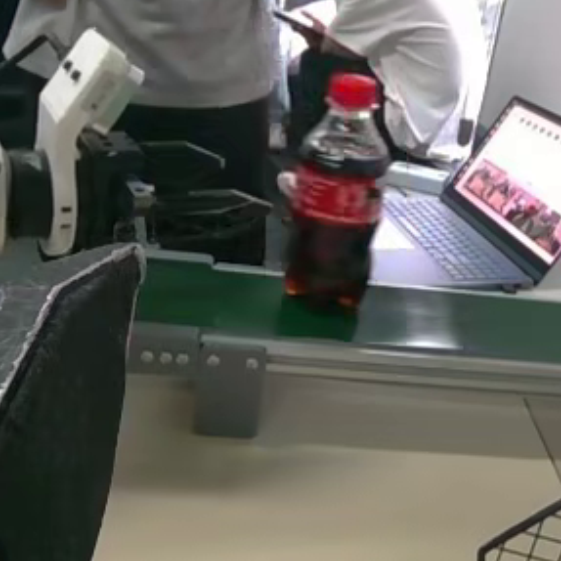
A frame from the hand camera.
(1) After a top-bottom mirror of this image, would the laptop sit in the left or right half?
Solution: Right.
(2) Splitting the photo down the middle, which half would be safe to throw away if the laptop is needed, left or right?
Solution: Left.
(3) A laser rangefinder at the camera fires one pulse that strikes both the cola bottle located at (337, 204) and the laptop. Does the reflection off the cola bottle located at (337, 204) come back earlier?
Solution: Yes.
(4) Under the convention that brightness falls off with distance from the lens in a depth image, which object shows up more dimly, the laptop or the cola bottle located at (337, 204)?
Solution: The laptop.
